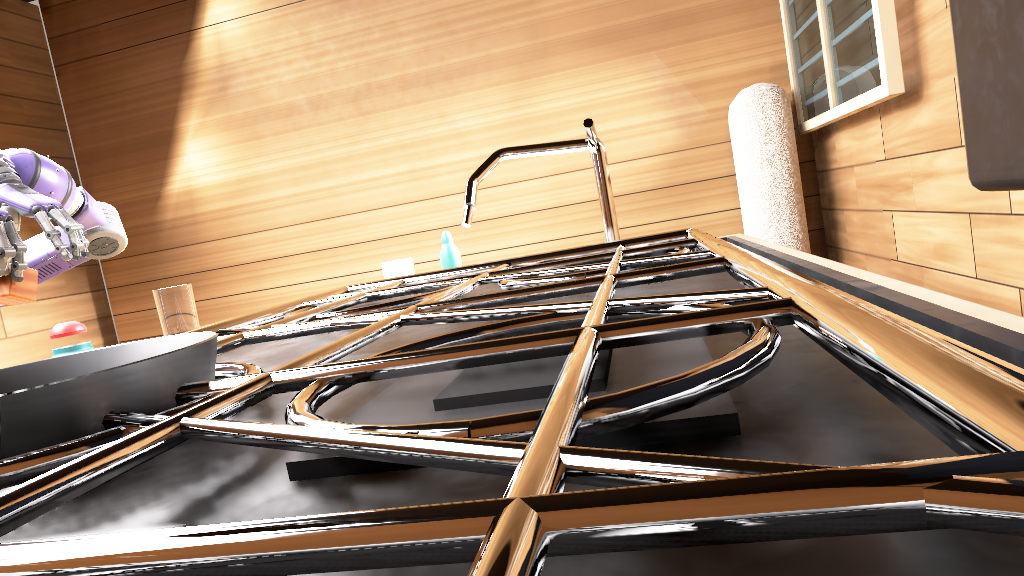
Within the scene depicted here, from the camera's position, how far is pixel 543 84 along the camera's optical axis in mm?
2424

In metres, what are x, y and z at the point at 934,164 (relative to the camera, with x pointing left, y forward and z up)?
(-0.893, 1.390, 0.261)

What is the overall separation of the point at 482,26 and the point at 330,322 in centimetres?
196.6

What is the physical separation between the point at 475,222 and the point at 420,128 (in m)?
0.42

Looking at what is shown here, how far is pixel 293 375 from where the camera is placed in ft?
1.43

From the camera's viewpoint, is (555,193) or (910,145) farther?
(555,193)

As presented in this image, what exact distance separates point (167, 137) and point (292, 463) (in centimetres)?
284.0

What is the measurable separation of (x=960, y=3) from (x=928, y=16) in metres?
0.67

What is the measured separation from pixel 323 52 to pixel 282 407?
236.1 centimetres

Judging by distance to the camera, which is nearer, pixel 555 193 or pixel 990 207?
pixel 990 207

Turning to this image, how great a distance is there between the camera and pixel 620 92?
2.38 meters

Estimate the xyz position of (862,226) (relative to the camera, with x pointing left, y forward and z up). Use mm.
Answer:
(-1016, 1905, 178)

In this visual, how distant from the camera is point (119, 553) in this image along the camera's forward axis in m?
0.19

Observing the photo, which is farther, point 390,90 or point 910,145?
point 390,90

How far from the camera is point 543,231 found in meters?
2.49

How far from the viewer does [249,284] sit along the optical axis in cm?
275.2

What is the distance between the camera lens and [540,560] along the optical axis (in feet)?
0.49

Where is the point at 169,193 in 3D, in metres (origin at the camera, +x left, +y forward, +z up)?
(1.442, 2.768, 0.398)

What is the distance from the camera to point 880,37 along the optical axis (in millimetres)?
1376

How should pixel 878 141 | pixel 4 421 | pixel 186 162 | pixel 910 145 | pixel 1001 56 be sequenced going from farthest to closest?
pixel 186 162
pixel 878 141
pixel 910 145
pixel 1001 56
pixel 4 421

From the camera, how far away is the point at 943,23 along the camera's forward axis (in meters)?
1.26

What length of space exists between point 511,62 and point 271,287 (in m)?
1.33

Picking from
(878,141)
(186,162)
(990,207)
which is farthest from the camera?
(186,162)
